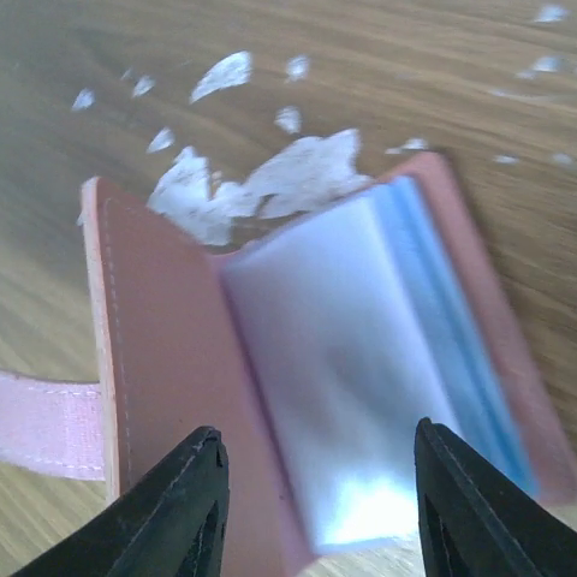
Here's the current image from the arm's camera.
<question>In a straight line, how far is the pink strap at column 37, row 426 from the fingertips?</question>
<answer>Approximately 6.0 centimeters</answer>
